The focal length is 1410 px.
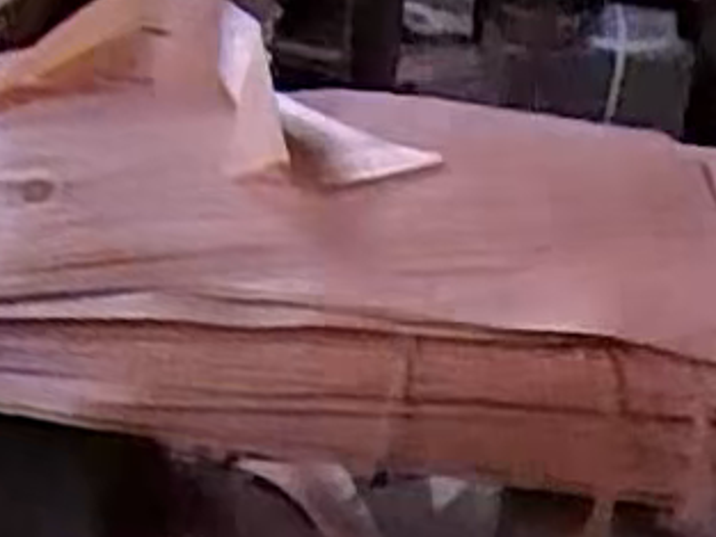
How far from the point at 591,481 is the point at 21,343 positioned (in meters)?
0.72

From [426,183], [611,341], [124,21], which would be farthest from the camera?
[124,21]

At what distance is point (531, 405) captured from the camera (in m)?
1.65

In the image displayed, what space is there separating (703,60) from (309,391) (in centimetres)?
146.7

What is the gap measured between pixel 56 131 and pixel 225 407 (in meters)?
0.41

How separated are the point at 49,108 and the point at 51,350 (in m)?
0.34

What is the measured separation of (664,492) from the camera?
182.9 centimetres

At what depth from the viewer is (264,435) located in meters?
1.73

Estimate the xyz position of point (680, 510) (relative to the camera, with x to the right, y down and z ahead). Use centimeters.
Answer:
(41.2, 31.0, 186.1)

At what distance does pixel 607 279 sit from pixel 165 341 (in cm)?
51.9

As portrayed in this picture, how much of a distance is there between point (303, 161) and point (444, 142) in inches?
7.54

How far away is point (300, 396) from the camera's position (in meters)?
1.68

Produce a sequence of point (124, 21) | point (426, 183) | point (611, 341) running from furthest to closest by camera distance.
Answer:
point (124, 21)
point (426, 183)
point (611, 341)

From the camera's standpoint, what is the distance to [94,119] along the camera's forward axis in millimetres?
1781

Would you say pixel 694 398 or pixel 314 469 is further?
pixel 314 469

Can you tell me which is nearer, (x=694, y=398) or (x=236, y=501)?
(x=694, y=398)

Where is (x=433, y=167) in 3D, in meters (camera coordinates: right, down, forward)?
(0.092, -0.125, 1.744)

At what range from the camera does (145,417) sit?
5.620 ft

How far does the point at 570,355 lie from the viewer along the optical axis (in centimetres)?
159.5

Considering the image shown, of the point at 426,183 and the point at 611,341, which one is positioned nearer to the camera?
the point at 611,341

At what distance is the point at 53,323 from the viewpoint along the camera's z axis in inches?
65.52

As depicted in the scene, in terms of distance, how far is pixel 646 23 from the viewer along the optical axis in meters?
2.85

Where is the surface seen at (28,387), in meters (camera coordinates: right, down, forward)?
(-0.401, 0.145, 1.695)
